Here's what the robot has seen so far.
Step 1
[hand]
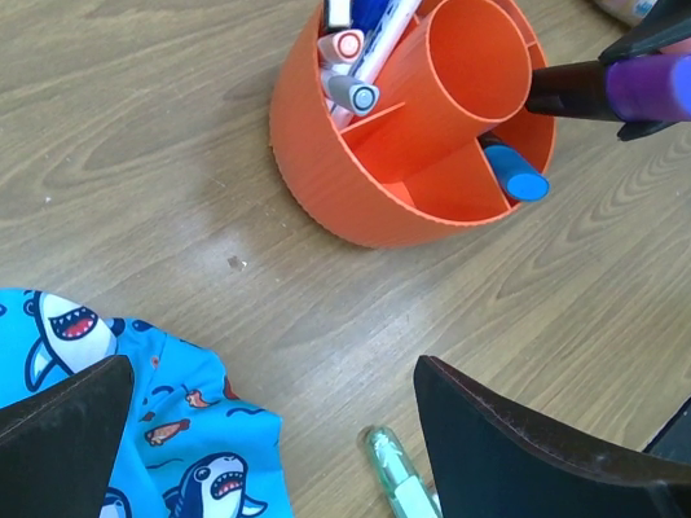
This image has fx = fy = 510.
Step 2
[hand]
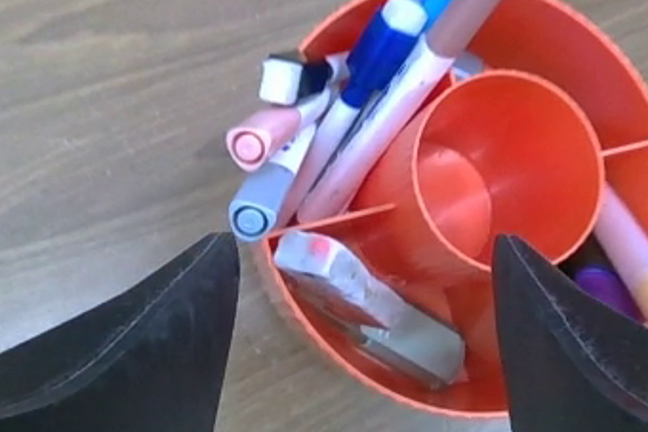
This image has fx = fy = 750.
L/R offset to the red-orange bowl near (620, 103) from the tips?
92 mm right
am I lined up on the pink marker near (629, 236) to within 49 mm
no
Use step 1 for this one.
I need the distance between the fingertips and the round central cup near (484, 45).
213 mm
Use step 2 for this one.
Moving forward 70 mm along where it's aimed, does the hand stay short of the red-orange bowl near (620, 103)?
yes
